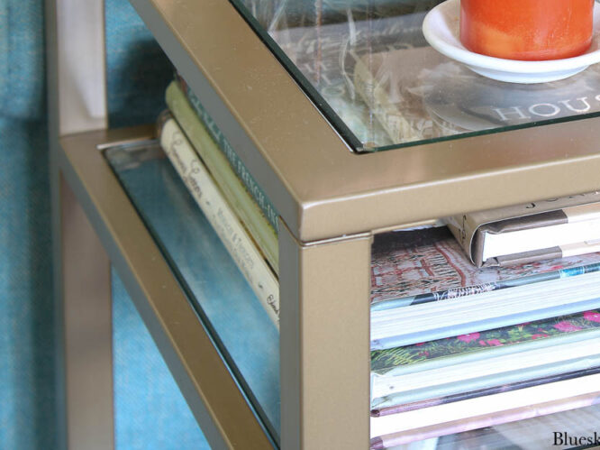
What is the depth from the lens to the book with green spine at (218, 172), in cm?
156.4
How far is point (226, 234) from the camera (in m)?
1.544
